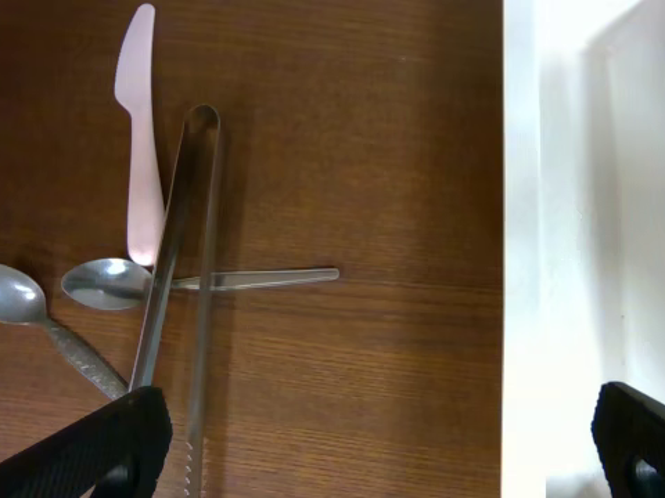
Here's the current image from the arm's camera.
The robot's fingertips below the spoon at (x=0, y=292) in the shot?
Yes.
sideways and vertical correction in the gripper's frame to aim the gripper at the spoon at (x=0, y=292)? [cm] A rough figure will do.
In the tool frame, pointing the fingers straight at the spoon at (x=0, y=292) calls for a shift of 19 centimetres to the left and 5 centimetres down.
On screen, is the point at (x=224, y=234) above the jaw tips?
Yes.
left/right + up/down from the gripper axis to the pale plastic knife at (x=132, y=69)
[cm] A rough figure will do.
Move 16 centimetres to the left and 5 centimetres up.
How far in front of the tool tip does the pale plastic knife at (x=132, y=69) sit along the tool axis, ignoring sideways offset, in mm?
227 millimetres or so.
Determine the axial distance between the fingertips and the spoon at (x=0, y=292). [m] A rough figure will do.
That'd be 0.12 metres.
